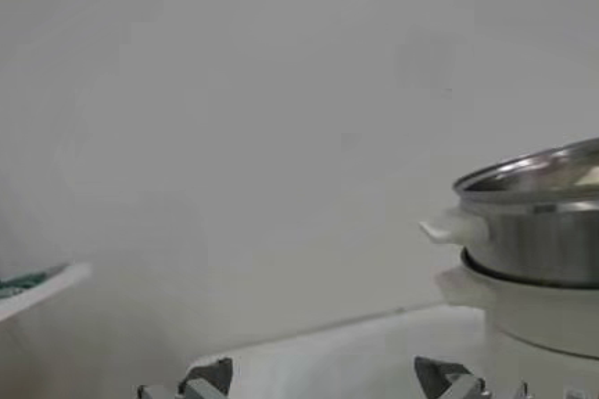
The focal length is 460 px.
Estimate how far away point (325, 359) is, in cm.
64.4
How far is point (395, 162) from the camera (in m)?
0.697
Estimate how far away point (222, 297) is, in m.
0.760
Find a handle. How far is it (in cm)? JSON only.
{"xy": [458, 227], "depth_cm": 38.6}
